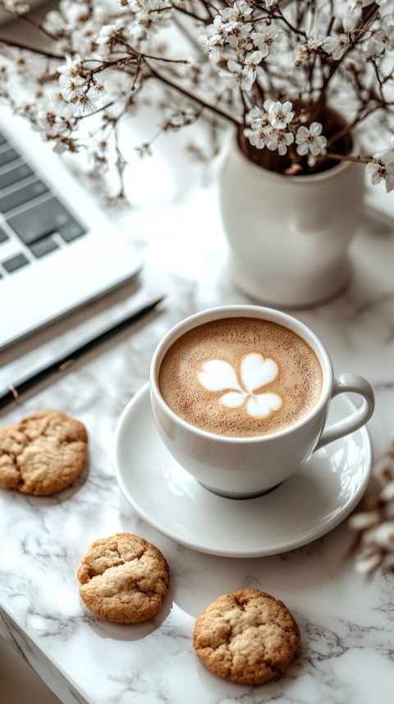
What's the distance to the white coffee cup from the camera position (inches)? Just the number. 24.0
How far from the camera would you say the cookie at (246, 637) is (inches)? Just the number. 23.8
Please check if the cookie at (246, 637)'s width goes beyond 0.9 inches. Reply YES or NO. YES
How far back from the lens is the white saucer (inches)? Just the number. 26.0
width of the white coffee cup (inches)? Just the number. 4.7
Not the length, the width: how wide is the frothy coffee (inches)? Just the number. 3.6
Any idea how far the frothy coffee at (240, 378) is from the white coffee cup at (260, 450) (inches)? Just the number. 2.1
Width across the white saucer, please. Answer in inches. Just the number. 5.6
